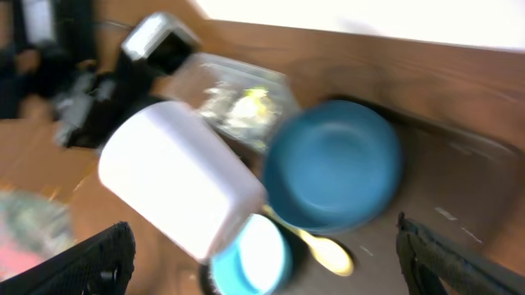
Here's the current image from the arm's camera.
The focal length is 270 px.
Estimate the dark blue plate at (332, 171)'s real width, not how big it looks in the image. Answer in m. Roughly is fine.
About 0.20 m, judging by the image.
